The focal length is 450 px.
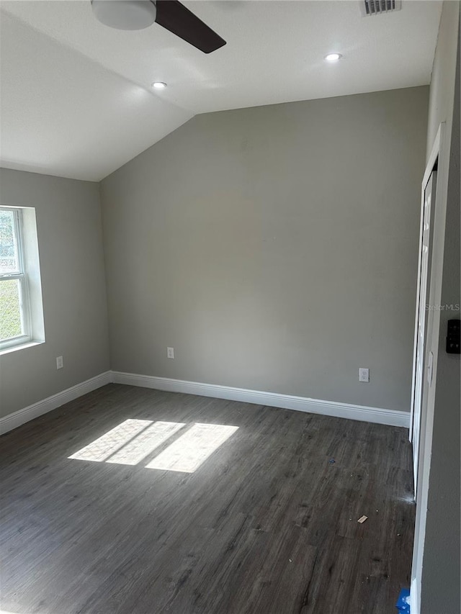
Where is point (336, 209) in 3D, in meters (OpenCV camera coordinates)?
(0.85, -0.79, 3.64)

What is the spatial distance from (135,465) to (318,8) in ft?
9.50

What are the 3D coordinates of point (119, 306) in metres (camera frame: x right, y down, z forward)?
(-1.16, -0.01, 4.71)

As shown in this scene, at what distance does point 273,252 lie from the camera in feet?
12.8

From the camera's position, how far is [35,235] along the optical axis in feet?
12.7

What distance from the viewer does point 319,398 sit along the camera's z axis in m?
3.93

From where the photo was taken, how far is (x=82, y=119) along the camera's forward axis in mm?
3285

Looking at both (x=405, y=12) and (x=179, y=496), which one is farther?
(x=179, y=496)

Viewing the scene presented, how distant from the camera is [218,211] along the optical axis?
407 centimetres

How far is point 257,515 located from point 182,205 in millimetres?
2759

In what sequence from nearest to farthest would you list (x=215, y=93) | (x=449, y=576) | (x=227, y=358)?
(x=449, y=576) < (x=215, y=93) < (x=227, y=358)

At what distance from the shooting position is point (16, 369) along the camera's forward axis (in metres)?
3.76

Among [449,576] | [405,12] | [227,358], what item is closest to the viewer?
[449,576]

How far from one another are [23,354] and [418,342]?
311 cm

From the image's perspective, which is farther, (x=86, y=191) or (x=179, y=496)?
(x=86, y=191)

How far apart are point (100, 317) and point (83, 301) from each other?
300 millimetres

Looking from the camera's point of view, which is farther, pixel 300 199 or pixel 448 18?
pixel 300 199

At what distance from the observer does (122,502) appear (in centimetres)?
271

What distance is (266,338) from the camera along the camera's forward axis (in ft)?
13.3

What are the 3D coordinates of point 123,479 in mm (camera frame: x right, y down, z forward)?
(-698, 1128, 2953)

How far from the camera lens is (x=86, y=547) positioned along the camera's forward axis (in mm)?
2328

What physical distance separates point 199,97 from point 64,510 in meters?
3.03

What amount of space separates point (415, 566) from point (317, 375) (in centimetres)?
208
